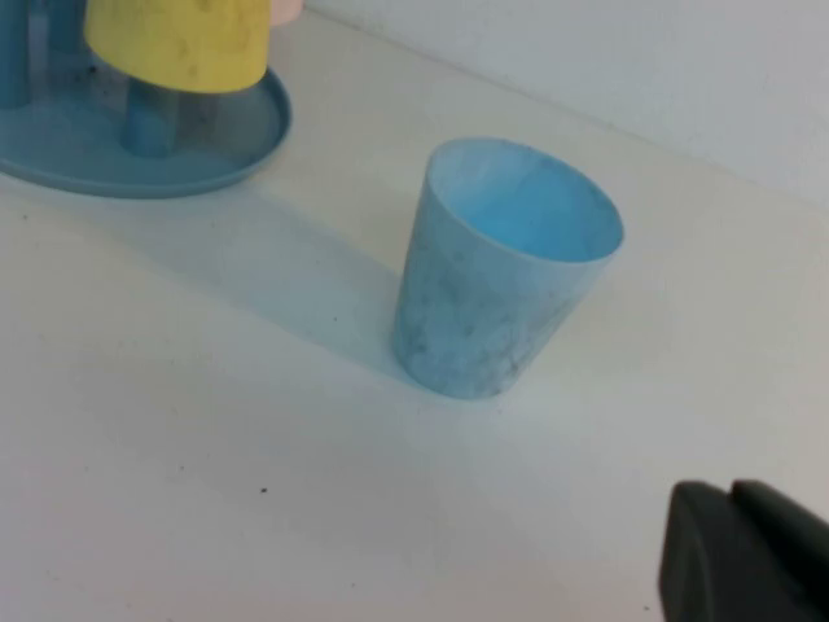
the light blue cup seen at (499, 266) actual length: 10.8 centimeters
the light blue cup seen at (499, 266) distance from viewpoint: 27.5 centimeters
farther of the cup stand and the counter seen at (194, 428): the cup stand
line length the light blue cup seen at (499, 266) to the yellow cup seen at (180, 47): 15.7 centimeters
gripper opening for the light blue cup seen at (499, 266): 6.9 centimeters
